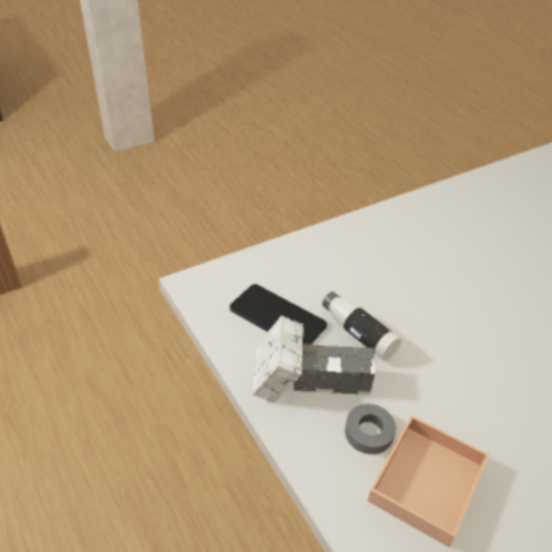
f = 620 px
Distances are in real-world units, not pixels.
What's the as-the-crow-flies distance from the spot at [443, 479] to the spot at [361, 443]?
11.2 centimeters
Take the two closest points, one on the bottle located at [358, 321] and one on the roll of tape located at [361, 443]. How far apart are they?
8.3 centimeters
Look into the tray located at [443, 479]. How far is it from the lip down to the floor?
2.6 centimeters
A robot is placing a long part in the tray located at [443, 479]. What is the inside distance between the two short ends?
11.8 centimeters
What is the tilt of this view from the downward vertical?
47°
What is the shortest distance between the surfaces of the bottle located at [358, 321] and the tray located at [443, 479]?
10.6 centimeters
